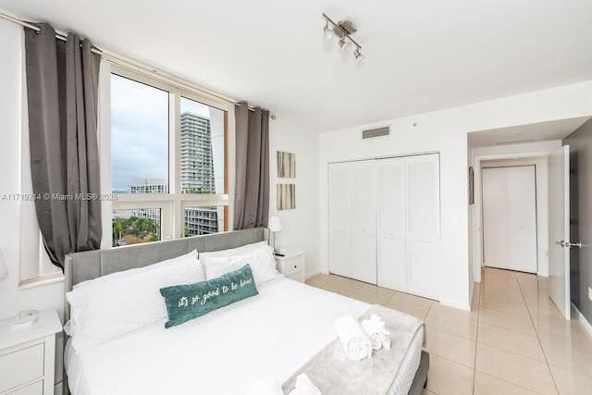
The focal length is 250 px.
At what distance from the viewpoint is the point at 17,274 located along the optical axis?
5.46ft

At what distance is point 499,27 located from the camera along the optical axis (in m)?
1.73

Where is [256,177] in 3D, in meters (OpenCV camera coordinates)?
(-0.52, -0.27, 3.27)

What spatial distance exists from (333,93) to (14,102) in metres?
2.72

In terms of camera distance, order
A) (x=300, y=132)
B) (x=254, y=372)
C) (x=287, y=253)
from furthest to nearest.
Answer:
(x=300, y=132)
(x=287, y=253)
(x=254, y=372)

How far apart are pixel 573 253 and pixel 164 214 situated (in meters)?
4.87

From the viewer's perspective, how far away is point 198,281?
211 centimetres

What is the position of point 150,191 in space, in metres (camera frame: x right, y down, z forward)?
(-1.44, -0.05, 2.43)

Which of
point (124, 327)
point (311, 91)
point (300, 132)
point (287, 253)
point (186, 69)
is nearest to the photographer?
point (124, 327)

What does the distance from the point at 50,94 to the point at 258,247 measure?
2.16 m

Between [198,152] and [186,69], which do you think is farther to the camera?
[198,152]

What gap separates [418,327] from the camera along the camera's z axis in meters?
1.80

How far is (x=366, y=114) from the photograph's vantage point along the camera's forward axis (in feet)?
11.8

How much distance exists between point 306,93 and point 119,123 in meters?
1.94

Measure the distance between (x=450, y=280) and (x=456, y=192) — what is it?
1.18 m

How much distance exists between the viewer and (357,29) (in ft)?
5.75

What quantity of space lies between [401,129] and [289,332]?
3.24 meters

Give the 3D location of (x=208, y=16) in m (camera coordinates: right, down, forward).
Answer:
(-0.59, -1.21, 1.65)

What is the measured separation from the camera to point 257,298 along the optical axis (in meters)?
2.25

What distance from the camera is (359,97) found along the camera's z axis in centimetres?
299

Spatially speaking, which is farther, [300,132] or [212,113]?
[300,132]

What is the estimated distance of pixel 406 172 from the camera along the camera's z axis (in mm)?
3670

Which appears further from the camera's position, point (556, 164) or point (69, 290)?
point (556, 164)
